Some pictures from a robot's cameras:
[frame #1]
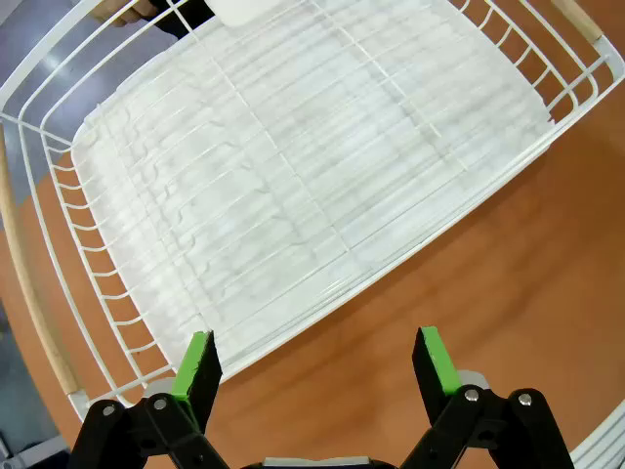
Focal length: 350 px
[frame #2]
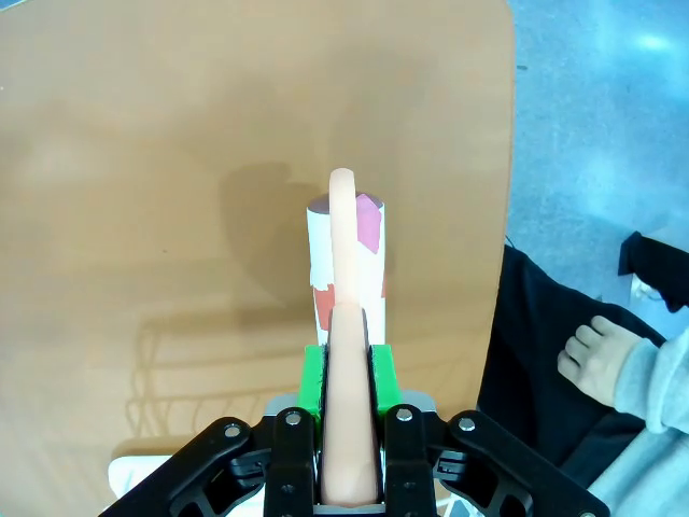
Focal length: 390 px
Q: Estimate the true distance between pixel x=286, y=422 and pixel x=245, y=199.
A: Approximately 6.5 in.
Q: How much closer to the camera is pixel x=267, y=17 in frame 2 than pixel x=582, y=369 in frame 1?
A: 2.0 in.
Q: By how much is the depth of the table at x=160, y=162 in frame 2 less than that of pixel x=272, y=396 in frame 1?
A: 2.8 in.
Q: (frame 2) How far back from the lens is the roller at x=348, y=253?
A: Approximately 6.7 in.
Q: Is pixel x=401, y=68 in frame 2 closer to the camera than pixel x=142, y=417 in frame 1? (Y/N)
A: N.
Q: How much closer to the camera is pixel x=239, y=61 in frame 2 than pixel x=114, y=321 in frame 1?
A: 4.1 in.
